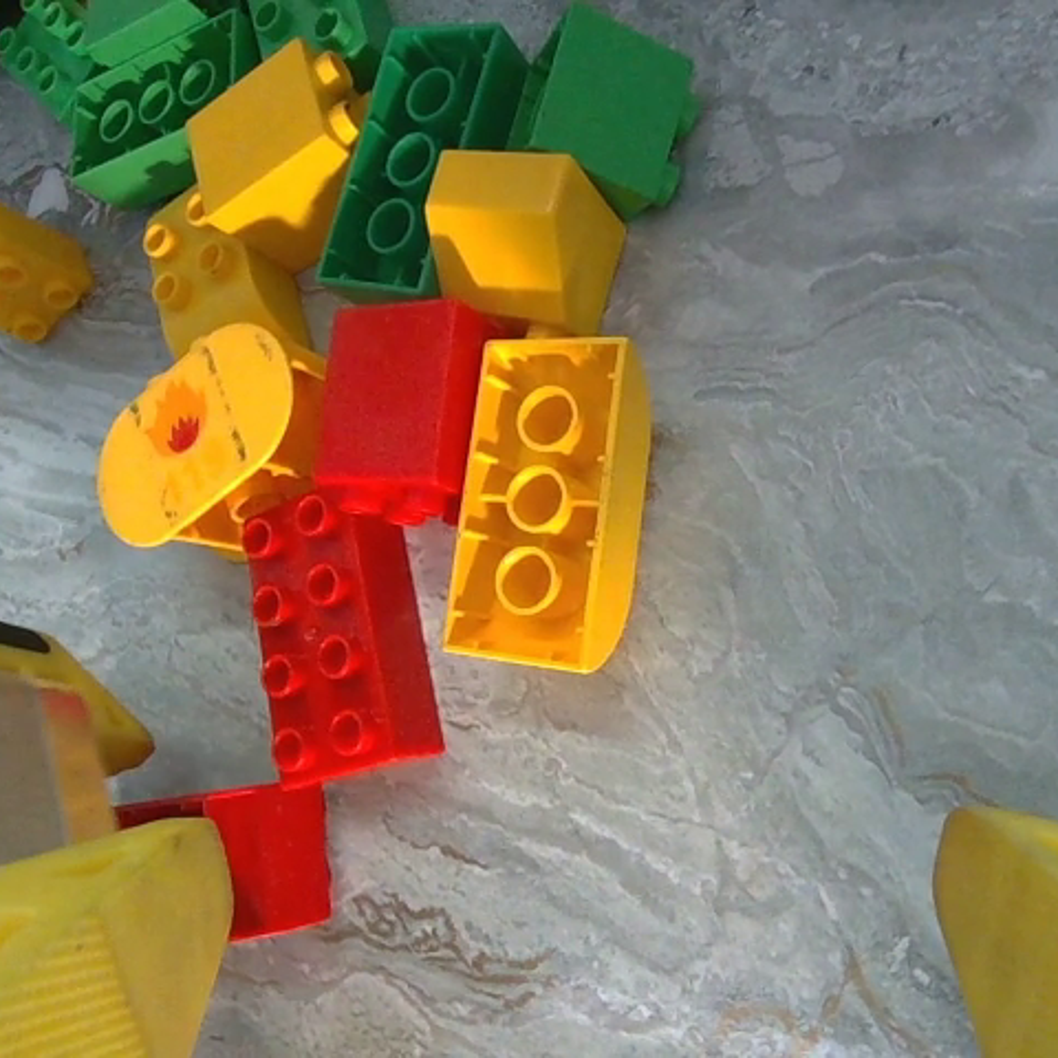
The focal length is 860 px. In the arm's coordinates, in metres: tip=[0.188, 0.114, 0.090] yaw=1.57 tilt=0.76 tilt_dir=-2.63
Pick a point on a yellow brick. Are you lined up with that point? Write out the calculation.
Yellow brick: at (5, 274)
Spot straight below the gripper: (759, 790)
Gap right in the picture ≈ -0.209 m
Gap up in the picture ≈ 0.146 m
Picture right, in the arm's axes = (cos(yaw), sin(yaw)) = (cos(1.57), sin(1.57)) = (0.001, 1.000)
Picture up, in the arm's axes = (-sin(yaw), cos(yaw)) = (-1.000, 0.001)
Move = gap right * picture right + gap up * picture up = -0.209 * (0.001, 1.000) + 0.146 * (-1.000, 0.001) = (-0.146, -0.209) m
Goal = tip + move = (0.188, 0.114) + (-0.146, -0.209) = (0.042, -0.095) m
Length of the move = sqrt((-0.146)^2 + (-0.209)^2) = 0.255 m
Lined up (within 0.02 m)? 0.255 >= 0.02, so no
